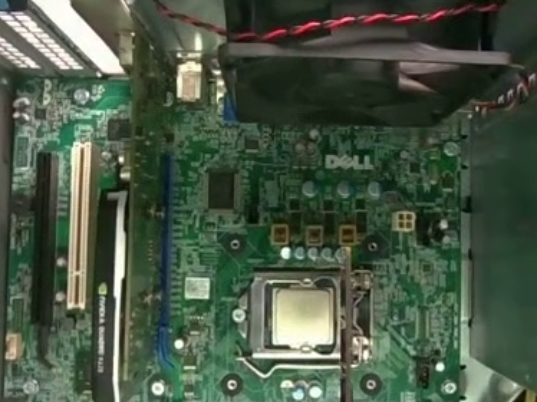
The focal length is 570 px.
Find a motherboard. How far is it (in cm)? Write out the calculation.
Position in the image: (194, 250)
Edge pixels: (7, 284), (460, 313)
Size in the image = √((460 - 7)² + (313 - 284)²) = 454 px
Physical size ≈ 24.4 cm
Depth = focal length × physical size / size in the image = 570 × 24.4 / 454 = 30.6 cm
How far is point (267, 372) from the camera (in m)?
0.31
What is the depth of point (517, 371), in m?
0.26
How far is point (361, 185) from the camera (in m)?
0.32
